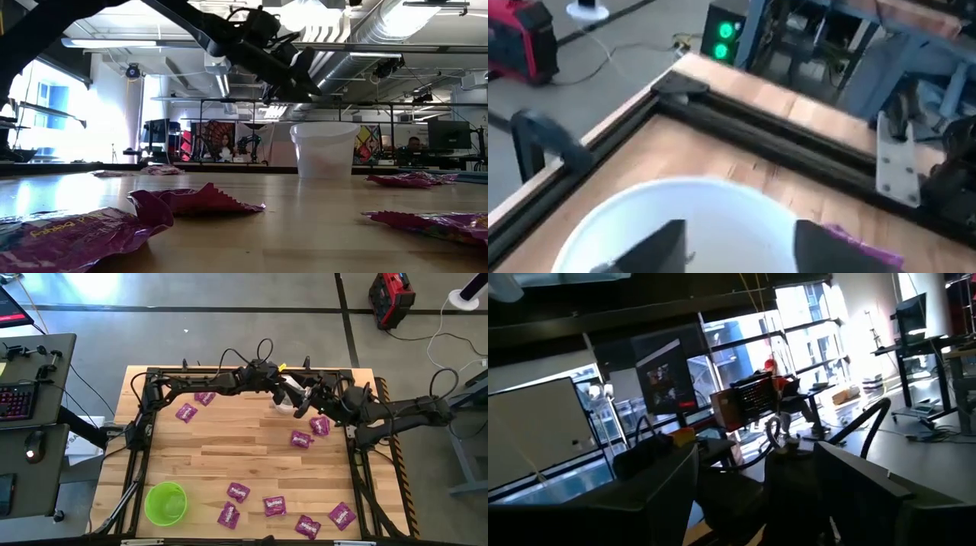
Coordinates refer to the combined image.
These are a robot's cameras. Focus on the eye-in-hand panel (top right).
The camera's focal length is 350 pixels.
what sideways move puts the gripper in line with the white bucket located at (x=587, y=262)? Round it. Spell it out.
left: eight centimetres
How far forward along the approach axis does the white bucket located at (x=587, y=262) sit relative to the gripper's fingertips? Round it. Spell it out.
six centimetres
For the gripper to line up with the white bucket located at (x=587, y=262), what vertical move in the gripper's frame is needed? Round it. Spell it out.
down: five centimetres
